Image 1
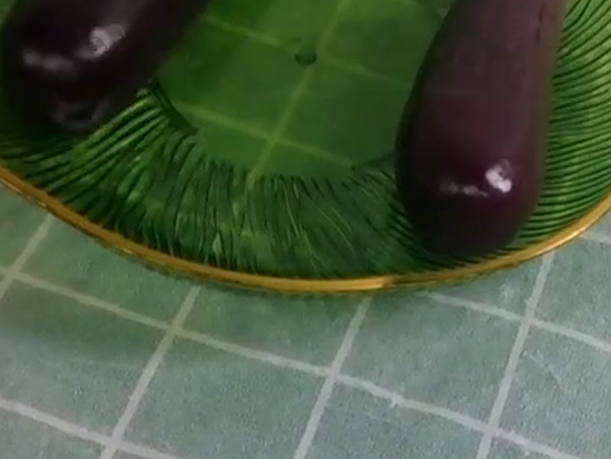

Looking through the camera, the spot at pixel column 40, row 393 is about 39.3 cm away.
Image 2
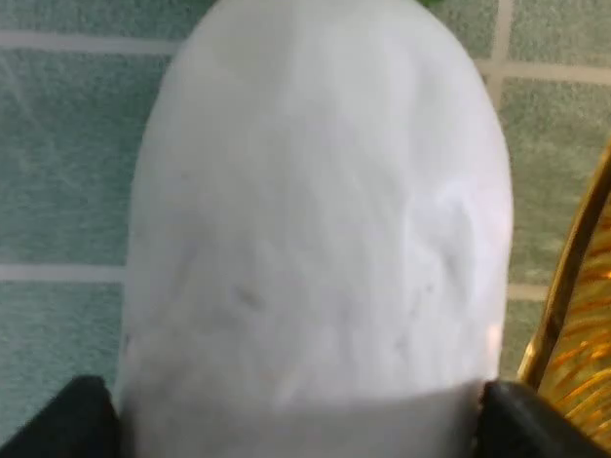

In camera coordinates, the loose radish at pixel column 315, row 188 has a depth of 9.9 cm.
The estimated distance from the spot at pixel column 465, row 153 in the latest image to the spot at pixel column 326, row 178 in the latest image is 1.7 cm.
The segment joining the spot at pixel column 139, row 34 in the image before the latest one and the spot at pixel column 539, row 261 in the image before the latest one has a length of 13.8 cm.
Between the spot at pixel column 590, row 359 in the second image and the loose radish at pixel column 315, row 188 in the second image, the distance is 7.4 cm.
